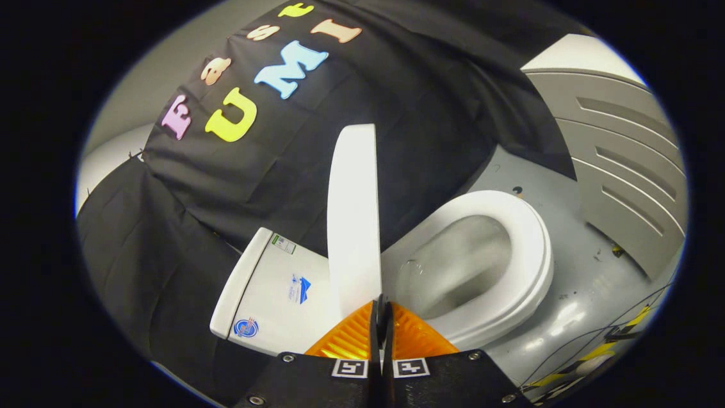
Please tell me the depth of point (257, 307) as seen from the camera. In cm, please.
33.1 centimetres
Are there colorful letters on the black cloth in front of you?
Yes, there are.
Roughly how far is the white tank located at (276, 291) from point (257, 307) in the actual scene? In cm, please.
6.5 centimetres
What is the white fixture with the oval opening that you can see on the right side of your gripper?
A toilet bowl
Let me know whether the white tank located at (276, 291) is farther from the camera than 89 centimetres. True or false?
false
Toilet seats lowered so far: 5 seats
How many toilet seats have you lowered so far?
I have lowered 5 toilet seats so far.
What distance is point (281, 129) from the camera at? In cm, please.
98.1 centimetres
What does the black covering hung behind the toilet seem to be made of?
It seems to be made of fabric.
